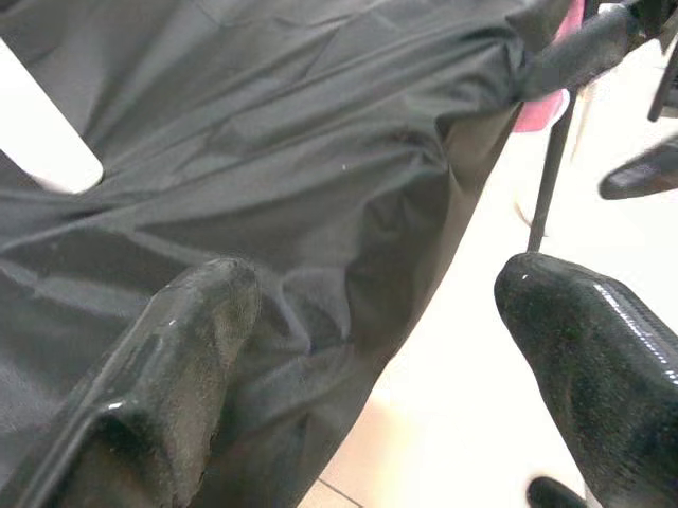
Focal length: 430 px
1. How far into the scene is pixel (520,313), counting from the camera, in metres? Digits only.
0.092
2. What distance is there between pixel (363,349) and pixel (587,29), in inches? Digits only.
7.0
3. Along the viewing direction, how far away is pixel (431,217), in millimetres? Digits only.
162
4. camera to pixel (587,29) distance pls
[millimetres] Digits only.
196
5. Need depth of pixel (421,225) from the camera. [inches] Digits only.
6.2
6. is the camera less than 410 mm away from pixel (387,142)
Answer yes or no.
Yes
